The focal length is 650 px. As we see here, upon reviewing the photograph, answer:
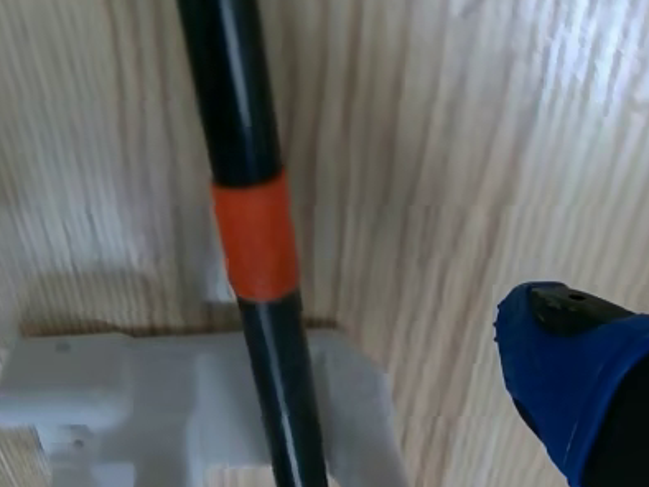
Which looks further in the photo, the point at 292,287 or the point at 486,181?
the point at 486,181

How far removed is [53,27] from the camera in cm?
10.8

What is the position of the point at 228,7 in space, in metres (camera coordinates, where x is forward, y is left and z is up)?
(0.090, 0.013, 0.033)

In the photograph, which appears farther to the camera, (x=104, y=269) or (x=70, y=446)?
(x=70, y=446)

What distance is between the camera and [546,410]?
97 millimetres

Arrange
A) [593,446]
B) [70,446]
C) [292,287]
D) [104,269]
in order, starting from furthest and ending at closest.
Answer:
[70,446], [104,269], [292,287], [593,446]

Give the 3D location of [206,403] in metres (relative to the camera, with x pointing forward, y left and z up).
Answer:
(0.141, 0.026, -0.036)

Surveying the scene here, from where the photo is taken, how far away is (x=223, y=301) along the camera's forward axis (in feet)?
0.478

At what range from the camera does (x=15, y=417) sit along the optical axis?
0.410 feet

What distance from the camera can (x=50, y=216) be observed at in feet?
0.419

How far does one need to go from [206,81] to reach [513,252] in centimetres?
8.5

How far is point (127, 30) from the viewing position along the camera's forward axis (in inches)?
4.32

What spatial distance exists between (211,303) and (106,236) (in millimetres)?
28

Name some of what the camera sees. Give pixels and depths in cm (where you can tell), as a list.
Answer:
- white stand (83,398): 12.8 cm
- black charging rod (236,86): 9.4 cm
- orange band (254,239)

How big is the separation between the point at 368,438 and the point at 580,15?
9.2cm

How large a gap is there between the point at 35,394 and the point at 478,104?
10.5cm

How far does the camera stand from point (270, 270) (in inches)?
4.20

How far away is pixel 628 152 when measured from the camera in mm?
137
